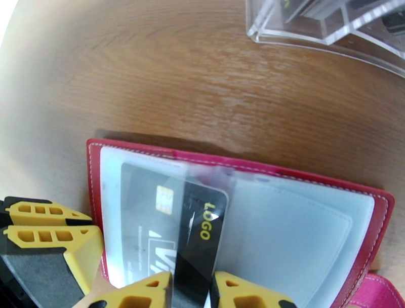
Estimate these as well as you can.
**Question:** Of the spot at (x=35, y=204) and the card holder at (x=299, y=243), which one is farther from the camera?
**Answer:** The spot at (x=35, y=204) is the farther one.

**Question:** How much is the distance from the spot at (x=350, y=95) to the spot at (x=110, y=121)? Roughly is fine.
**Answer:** It comes to 119 mm.

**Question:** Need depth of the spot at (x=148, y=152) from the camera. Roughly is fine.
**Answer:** 98 mm from the camera.

